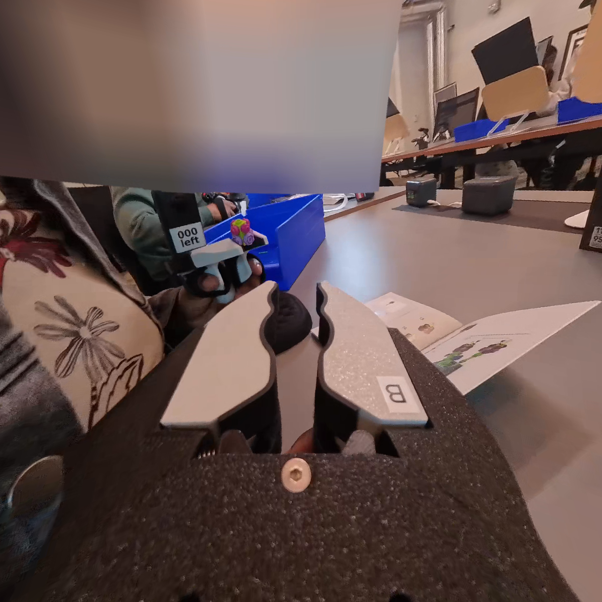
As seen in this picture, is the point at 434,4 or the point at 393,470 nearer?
the point at 393,470

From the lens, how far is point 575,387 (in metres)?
0.169

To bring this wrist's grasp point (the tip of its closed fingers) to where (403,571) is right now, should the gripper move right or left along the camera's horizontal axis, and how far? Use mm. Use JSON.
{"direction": "right", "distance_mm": 18}

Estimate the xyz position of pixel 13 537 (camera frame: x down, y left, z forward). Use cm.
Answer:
(11.6, 14.1, 12.4)

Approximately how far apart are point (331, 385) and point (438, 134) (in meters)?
3.317

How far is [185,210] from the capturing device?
29.9 centimetres

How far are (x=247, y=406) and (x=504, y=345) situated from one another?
153 millimetres

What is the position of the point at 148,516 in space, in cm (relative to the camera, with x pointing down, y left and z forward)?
(3.8, 2.7, 4.4)

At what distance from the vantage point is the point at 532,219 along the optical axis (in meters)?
0.414

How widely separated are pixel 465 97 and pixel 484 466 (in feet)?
12.587

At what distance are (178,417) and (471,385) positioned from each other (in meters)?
0.128

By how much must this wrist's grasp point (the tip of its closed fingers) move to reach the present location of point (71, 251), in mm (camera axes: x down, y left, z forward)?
(-39, 218, 97)

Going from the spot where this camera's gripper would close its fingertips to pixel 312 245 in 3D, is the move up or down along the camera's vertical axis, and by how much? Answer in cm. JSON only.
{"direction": "up", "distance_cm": 10.6}

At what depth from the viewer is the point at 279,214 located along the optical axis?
0.621 meters

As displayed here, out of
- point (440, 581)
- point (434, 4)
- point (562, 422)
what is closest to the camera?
point (440, 581)

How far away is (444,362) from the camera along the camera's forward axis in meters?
0.161

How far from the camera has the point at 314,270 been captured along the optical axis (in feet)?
1.509

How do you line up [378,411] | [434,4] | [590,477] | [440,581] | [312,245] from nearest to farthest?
[440,581], [378,411], [590,477], [312,245], [434,4]

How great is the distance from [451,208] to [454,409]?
625 mm

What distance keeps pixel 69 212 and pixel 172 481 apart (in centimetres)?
29.9

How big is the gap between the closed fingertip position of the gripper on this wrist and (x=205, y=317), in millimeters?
211

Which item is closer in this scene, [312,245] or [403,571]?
[403,571]

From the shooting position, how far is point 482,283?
0.296 meters

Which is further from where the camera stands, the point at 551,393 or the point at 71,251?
the point at 71,251

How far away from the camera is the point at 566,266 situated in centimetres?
28.4

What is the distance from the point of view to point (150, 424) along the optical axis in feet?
0.205

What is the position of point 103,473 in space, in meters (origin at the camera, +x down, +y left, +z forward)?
(0.036, 0.041, 0.053)
